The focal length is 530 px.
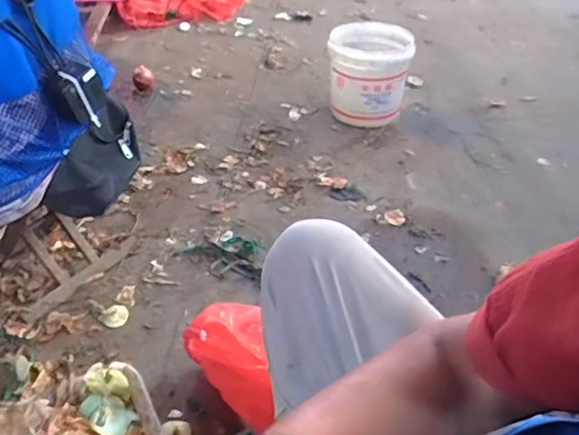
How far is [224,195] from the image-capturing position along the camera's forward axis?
1351 millimetres

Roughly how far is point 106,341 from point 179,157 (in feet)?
2.007

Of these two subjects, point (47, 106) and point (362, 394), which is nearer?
point (362, 394)

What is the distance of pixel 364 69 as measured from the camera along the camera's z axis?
61.50 inches

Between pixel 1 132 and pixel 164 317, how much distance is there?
44.7cm

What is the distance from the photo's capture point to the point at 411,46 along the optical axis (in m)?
1.667

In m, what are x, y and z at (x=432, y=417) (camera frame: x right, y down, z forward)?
(0.092, 0.129, 0.345)

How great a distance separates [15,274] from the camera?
1109 millimetres

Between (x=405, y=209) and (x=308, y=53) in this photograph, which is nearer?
(x=405, y=209)

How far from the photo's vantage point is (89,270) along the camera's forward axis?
112.6 cm

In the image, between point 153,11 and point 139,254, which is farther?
point 153,11

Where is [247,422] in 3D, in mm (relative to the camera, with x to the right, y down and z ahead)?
(-67, 323, 839)

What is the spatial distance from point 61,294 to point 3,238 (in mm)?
244

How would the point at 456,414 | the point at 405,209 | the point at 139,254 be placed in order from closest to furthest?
1. the point at 456,414
2. the point at 139,254
3. the point at 405,209

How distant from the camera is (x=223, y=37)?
2.296 metres

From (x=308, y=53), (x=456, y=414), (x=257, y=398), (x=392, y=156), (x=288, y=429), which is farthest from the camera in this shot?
(x=308, y=53)

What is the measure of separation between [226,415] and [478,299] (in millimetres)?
564

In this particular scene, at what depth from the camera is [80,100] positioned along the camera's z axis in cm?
87.8

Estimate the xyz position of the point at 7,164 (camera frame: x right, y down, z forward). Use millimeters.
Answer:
(-440, -84, 833)

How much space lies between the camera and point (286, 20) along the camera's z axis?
2.527 meters

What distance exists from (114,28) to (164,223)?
4.697 feet

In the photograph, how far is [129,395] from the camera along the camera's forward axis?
0.640m

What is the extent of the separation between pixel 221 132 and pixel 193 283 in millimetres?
604
